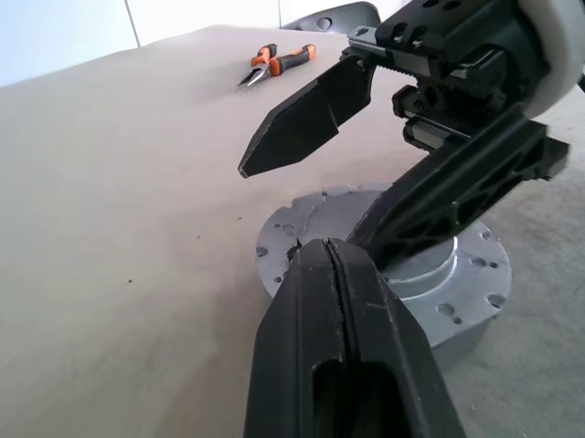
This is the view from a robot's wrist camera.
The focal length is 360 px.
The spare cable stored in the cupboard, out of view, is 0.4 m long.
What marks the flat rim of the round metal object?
The rim is dotted with small round holes.

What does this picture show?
A black robotic gripper is over a round grey metal part on a pale surface, with a hand tool lying in the background.

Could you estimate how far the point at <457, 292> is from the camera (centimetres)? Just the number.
12.2

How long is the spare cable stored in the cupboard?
0.4 m

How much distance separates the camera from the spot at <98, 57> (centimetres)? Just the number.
56.0

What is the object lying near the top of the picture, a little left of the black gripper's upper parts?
Pliers with orange and black handles

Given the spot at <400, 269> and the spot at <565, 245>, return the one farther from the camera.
spot at <565, 245>

